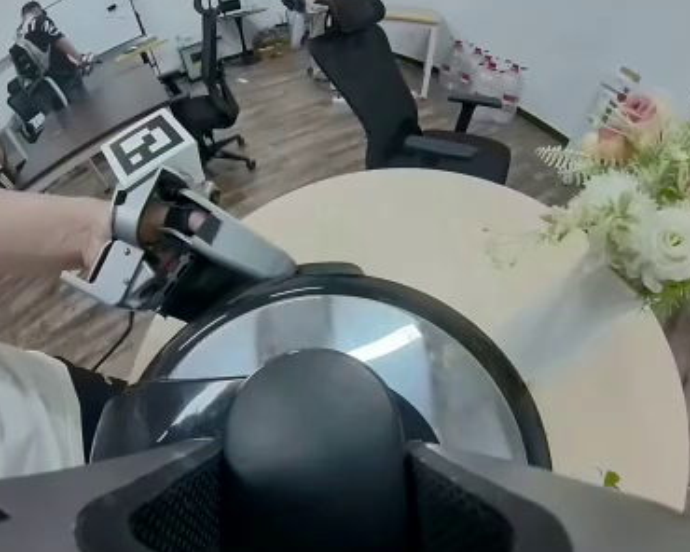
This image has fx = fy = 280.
the spot at pixel (110, 345) distance from viewpoint ... 1115 mm.
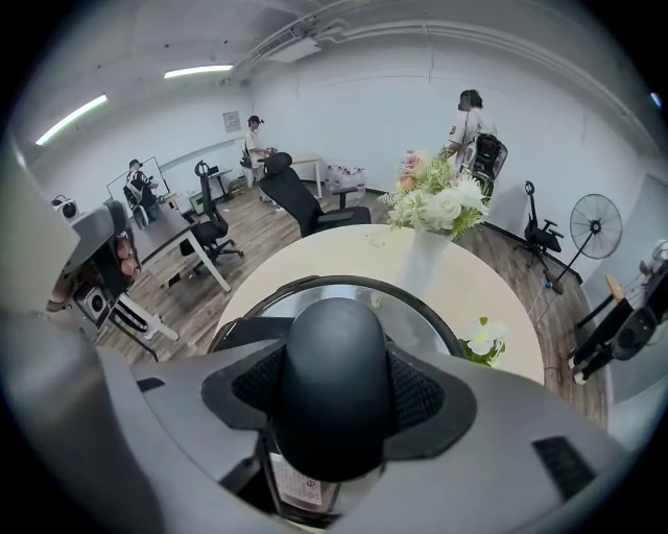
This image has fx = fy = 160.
the spot at pixel (270, 205) distance from viewpoint ... 2857 mm.
